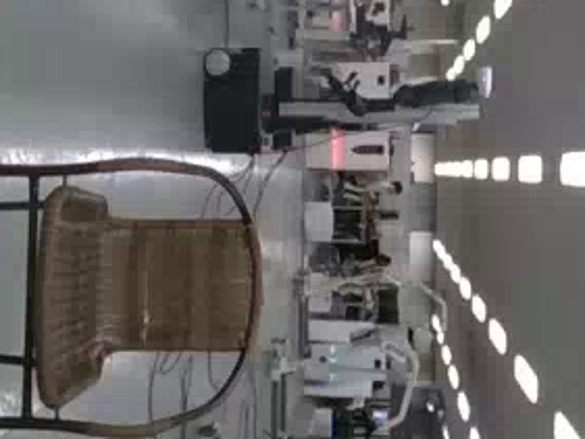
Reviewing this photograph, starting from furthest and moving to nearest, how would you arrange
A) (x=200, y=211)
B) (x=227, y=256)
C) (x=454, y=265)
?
(x=454, y=265), (x=200, y=211), (x=227, y=256)

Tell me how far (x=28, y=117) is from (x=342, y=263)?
23.681 feet

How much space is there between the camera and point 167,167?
1.665 meters

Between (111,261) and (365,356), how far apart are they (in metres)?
6.065

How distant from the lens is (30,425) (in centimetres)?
155.6

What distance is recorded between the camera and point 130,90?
10.784 feet

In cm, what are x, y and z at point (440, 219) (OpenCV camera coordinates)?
(168.7, -1.1, 954.7)

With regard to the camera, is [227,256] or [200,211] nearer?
[227,256]

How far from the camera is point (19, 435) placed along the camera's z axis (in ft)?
7.664

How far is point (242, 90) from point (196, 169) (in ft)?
9.410

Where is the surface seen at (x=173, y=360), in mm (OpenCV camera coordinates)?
(-613, 724, 4239)

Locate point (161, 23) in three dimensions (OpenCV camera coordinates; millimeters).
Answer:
(-606, -907, 3726)

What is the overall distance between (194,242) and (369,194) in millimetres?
7174

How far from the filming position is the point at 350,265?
931.8 cm

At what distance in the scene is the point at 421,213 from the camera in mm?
9495

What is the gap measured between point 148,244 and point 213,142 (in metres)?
2.765

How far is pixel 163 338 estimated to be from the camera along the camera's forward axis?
6.346ft

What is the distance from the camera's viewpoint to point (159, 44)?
3.692 metres

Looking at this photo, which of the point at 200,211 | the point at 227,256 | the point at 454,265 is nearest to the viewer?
the point at 227,256

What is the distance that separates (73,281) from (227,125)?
3007 mm

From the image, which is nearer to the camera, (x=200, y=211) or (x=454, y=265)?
(x=200, y=211)

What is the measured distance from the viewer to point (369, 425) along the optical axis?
9070 mm
